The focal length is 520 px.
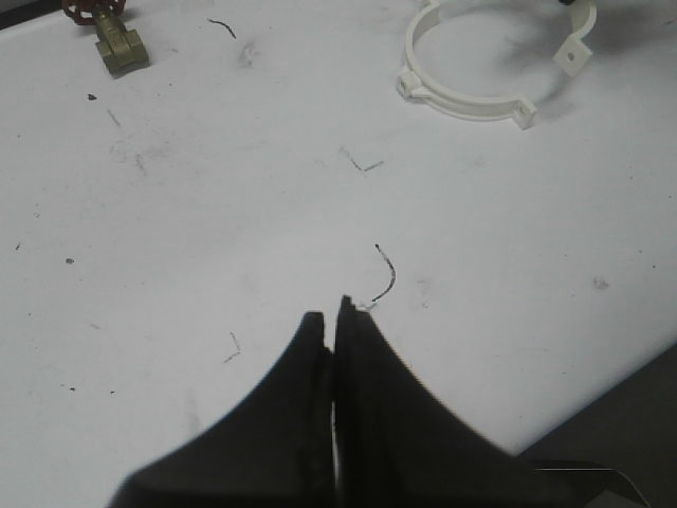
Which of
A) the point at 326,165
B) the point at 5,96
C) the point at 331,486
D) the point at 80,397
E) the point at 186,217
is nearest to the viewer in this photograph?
the point at 331,486

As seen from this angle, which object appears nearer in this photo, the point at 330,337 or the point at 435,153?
the point at 330,337

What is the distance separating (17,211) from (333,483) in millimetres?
369

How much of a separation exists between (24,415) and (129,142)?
199 mm

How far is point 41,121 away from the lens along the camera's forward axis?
405 mm

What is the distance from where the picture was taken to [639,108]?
1.371 feet

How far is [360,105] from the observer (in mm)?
418

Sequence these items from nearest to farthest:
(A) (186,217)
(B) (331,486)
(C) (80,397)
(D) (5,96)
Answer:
(B) (331,486)
(C) (80,397)
(A) (186,217)
(D) (5,96)

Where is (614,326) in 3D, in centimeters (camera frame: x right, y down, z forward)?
(17.3, 6.0, 33.0)

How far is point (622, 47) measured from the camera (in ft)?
1.481

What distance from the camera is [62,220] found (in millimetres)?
363

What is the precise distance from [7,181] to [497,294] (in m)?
0.353

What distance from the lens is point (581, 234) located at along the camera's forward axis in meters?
0.362

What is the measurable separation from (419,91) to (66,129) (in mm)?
275

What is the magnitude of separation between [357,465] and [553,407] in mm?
264

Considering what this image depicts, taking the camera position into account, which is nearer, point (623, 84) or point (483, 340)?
point (483, 340)

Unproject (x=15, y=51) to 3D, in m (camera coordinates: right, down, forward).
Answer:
(-0.274, -0.151, 0.441)

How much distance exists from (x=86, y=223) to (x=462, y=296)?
26.1 centimetres

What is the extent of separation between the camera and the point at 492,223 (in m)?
0.366

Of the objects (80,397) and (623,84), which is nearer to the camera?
(80,397)

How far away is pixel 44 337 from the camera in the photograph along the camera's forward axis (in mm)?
323

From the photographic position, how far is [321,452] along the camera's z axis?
74 mm

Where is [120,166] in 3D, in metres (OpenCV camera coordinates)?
(-0.162, -0.047, 0.385)
